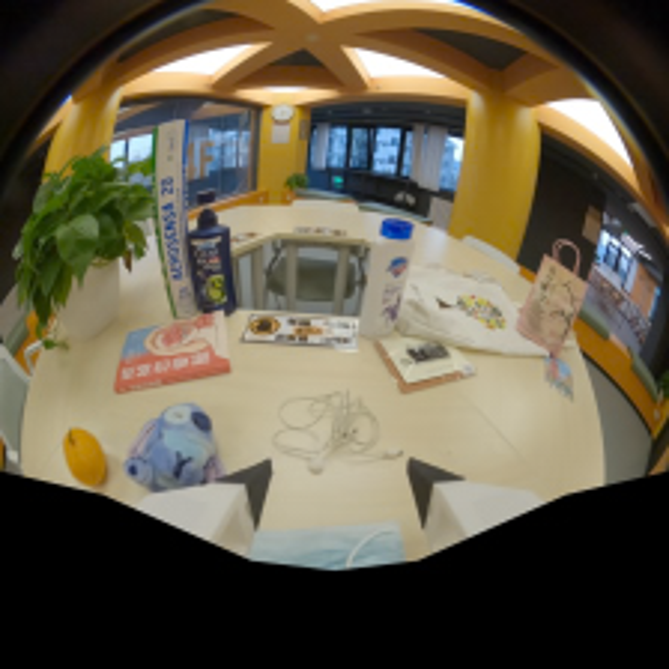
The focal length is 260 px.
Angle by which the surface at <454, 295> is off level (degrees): 2
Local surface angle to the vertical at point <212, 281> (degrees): 2
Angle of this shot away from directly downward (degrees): 53
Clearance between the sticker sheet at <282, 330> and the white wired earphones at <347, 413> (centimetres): 10.5
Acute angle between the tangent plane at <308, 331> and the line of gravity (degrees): 90
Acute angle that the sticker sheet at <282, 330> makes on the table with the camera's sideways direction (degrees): 4
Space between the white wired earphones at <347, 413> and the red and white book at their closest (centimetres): 9.3
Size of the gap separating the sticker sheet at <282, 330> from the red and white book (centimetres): 3.2
